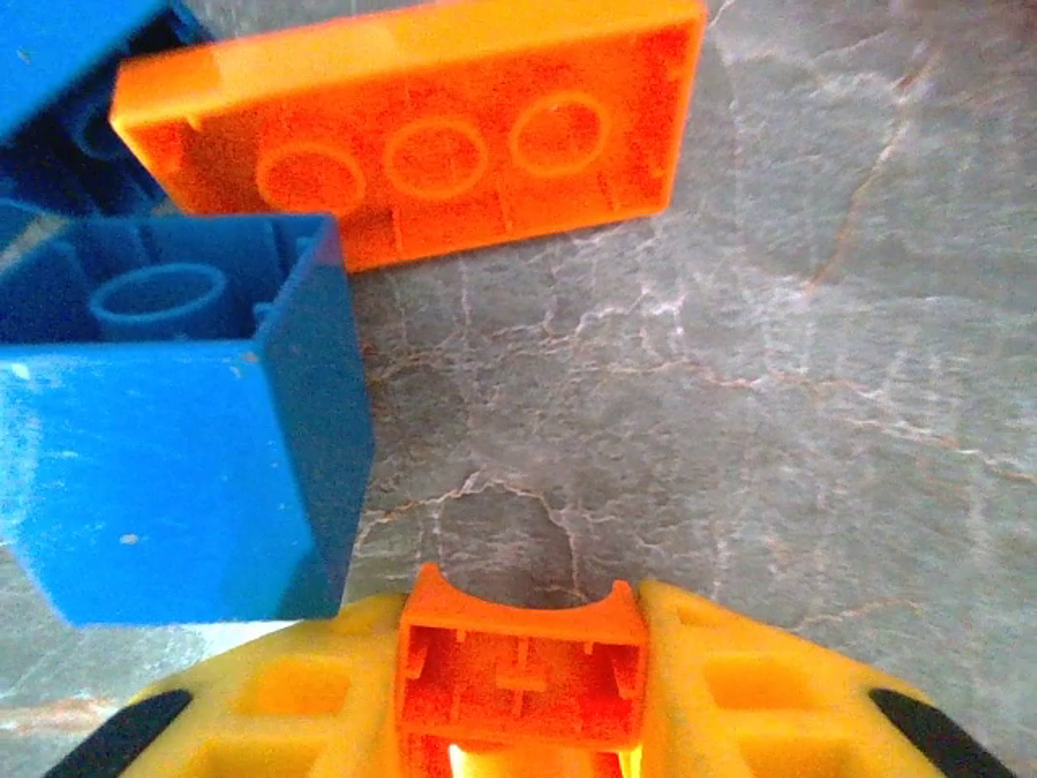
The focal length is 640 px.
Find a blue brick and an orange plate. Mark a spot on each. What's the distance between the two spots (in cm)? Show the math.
Blue brick: at (179, 470), depth: about 6.0 cm
Orange plate: at (423, 130), depth: about 7.7 cm
Gap across the image: about 4.4 cm
Depth gap = 7.7 - 6.0 = 1.7 cm
Straight-line distance = sqrt(gap across the image^2 + depth gap^2) = sqrt(4.4^2 + 1.7^2) = 4.7 cm
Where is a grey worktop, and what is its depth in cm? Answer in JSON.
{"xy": [778, 406], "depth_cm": 10.2}
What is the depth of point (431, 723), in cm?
7.6
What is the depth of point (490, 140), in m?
0.080
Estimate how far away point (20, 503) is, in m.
0.060
